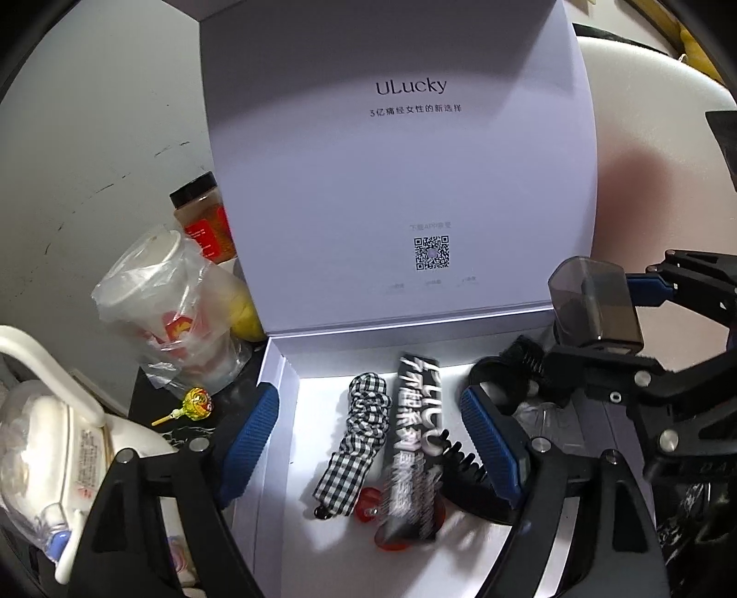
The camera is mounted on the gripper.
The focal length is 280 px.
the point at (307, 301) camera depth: 6.6 inches
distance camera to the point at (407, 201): 5.3 inches
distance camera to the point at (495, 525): 4.8 inches
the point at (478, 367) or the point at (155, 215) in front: The point at (478, 367)
